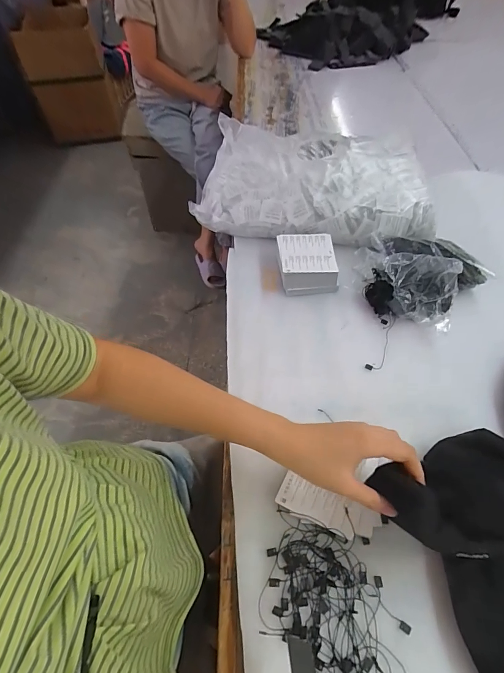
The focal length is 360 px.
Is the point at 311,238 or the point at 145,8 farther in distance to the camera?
the point at 145,8

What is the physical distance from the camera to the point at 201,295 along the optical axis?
5.476ft

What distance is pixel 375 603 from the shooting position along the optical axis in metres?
0.33

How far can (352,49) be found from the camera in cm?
141.3

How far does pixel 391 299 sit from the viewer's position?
21.25 inches

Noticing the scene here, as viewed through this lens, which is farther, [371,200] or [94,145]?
[94,145]

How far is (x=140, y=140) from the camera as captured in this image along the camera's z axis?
1641 mm

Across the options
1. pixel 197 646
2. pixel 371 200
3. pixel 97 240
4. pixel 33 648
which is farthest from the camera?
pixel 97 240

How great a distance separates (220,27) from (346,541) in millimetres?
1638

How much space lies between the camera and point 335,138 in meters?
0.75

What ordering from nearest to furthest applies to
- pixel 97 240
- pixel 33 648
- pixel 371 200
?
pixel 33 648 < pixel 371 200 < pixel 97 240

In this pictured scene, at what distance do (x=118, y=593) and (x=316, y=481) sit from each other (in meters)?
0.19

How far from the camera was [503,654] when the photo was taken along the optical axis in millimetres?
305

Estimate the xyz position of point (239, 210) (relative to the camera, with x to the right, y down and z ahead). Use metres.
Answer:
(-0.020, -0.225, 0.653)

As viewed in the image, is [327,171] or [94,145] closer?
[327,171]

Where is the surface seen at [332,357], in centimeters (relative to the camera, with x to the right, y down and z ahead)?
(12.1, 3.2, 52.2)

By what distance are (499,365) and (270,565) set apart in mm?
425

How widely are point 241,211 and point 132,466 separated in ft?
1.50

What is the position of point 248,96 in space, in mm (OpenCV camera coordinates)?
(-5, -739, 1132)

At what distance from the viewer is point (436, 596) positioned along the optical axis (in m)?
0.34

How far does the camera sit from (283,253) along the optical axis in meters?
0.60

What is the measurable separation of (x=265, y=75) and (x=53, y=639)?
62.03 inches

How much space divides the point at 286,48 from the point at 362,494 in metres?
1.74
